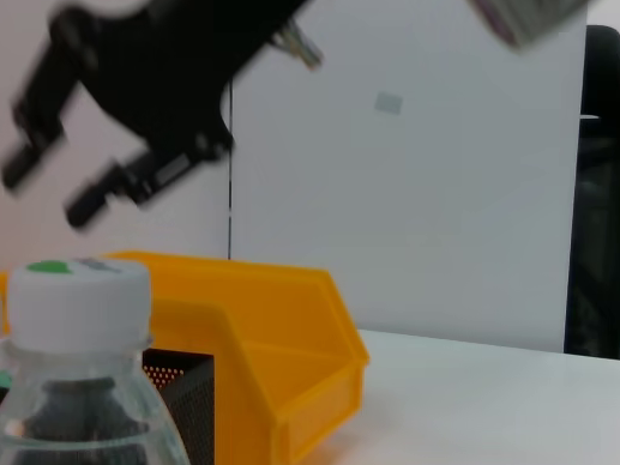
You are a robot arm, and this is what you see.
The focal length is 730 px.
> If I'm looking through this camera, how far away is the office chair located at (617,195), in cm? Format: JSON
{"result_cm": 144.7}
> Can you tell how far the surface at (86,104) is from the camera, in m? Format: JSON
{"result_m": 0.657}
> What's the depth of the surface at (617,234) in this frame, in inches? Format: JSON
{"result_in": 55.8}
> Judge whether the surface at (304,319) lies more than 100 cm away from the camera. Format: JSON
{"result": false}
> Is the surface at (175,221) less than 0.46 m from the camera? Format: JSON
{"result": false}
